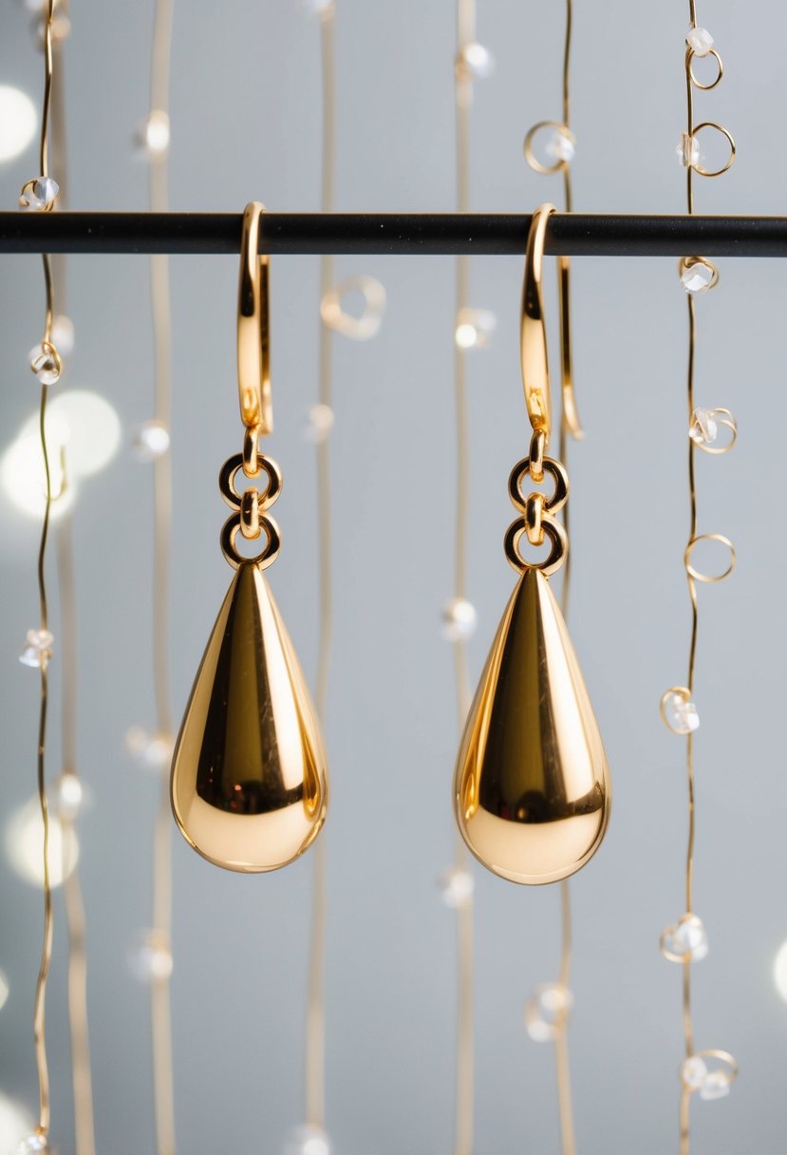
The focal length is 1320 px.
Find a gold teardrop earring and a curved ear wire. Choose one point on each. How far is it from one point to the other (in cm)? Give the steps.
Gold teardrop earring: pixel (534, 672), depth ≈ 9.2 cm
Curved ear wire: pixel (254, 331), depth ≈ 9.2 cm
Offset in the image plane ≈ 3.1 cm
Depth offset = 9.2 - 9.2 = 0.0 cm
Total distance = √(offset in the image plane² + depth offset²) = √(3.1² + 0.0²) = 3.1 cm
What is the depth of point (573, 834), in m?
0.092
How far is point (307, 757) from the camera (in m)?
0.094
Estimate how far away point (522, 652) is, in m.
0.092
